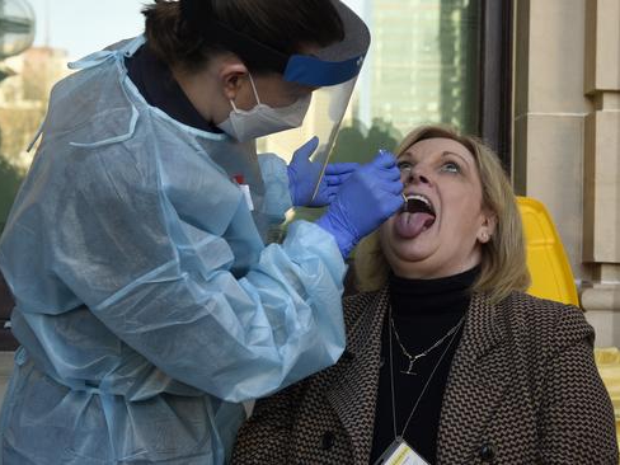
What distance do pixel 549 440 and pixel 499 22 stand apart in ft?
7.27

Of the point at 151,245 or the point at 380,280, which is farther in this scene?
the point at 380,280

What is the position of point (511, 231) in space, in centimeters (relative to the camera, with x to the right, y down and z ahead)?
(50, 0, 250)

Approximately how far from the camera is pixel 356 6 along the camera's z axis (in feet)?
13.1

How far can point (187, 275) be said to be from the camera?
1.66m

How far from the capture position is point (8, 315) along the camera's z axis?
379 centimetres

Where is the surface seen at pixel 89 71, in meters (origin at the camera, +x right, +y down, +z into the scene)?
(-0.40, -0.29, 1.84)

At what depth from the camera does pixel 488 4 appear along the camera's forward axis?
389cm

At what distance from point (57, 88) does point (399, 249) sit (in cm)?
91

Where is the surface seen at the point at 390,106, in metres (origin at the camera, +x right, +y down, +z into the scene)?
(0.32, -0.51, 4.03)

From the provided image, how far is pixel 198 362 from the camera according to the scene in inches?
66.9

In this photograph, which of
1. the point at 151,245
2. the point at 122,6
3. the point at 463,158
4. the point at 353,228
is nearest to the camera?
the point at 151,245

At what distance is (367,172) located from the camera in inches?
81.2

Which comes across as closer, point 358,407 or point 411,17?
point 358,407

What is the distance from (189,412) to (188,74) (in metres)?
0.63

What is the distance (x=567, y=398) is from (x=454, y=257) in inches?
18.4

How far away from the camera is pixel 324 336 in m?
1.83

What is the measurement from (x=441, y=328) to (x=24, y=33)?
2.37 meters

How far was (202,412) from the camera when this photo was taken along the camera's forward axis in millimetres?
1933

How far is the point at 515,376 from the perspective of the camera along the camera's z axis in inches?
85.3

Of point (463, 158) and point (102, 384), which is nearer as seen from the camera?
point (102, 384)

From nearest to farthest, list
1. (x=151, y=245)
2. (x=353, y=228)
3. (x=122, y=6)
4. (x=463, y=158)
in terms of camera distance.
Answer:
(x=151, y=245)
(x=353, y=228)
(x=463, y=158)
(x=122, y=6)

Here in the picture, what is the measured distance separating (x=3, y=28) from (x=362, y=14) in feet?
4.61
